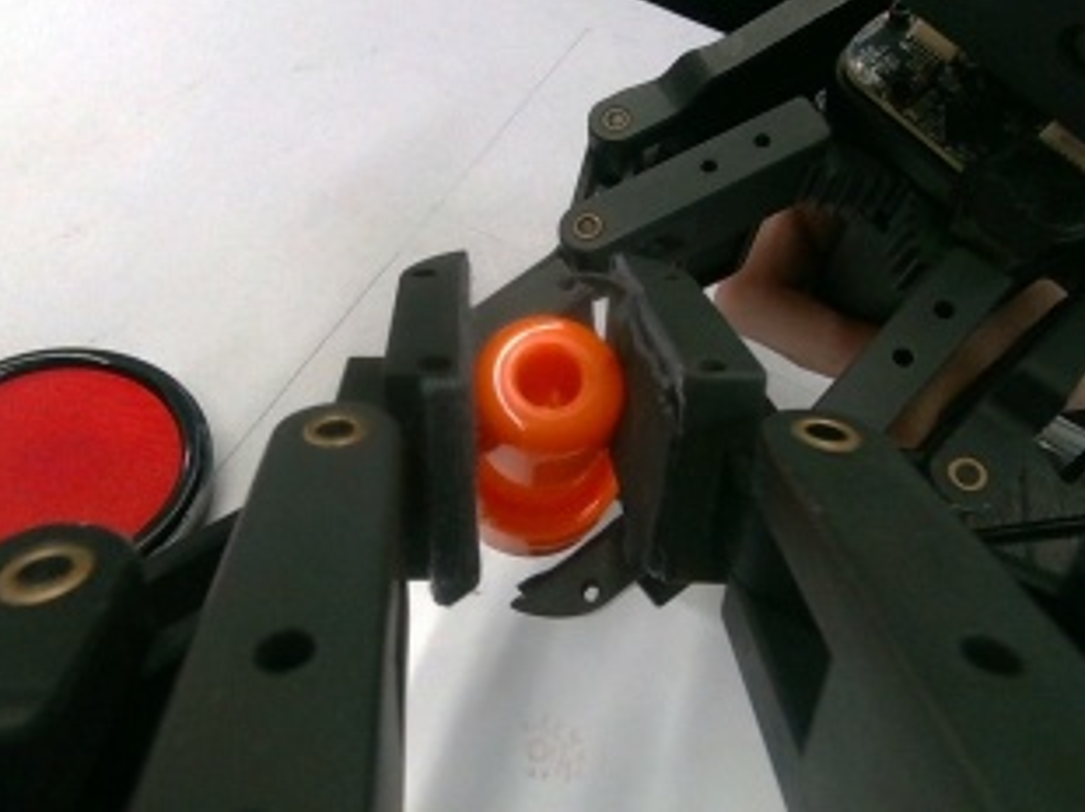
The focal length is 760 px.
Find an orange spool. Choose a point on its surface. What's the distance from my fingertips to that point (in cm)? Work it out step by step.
Where the fingertips would meet: pixel (520, 359), depth ≈ 10.8 cm
Orange spool: pixel (551, 386), depth ≈ 10.2 cm
Forward = object depth − fingertip depth = 10.2 − 10.8 = -0.6 cm
Right of the fingertips ≈ 0.4 cm
Down from the fingertips ≈ 0.4 cm
Distance = √(forward² + right² + down²) = √((-0.6)² + 0.4² + 0.4²) = 0.8 cm
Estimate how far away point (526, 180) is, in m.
0.304
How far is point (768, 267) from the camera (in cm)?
17.2
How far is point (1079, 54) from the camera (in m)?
0.110
